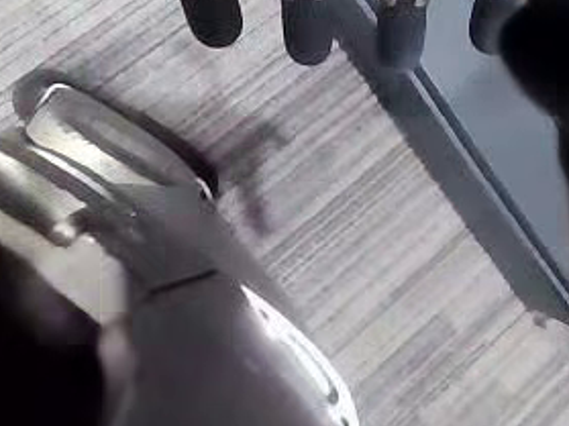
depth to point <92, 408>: 13 centimetres
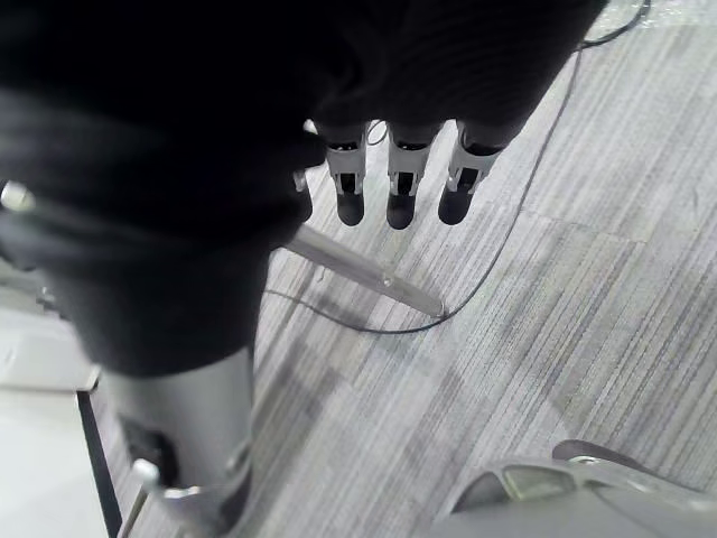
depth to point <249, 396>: 8 centimetres
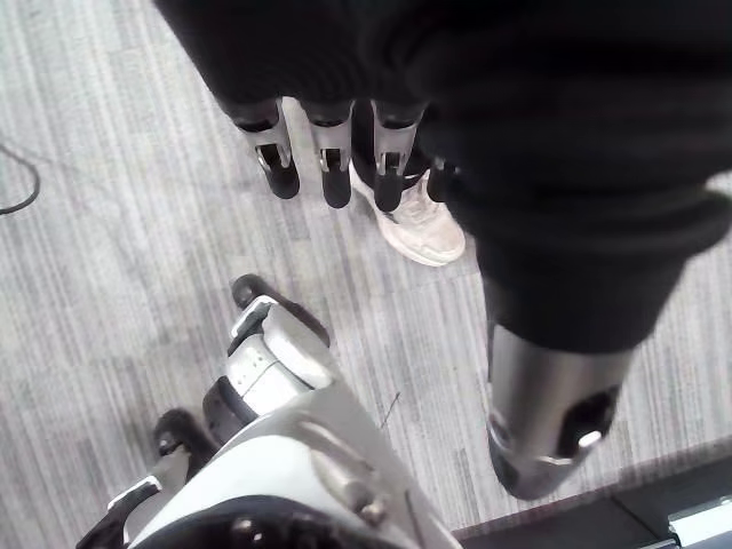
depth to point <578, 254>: 7 centimetres
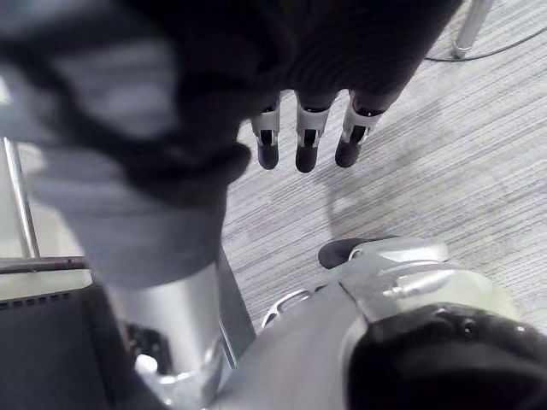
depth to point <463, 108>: 55 centimetres
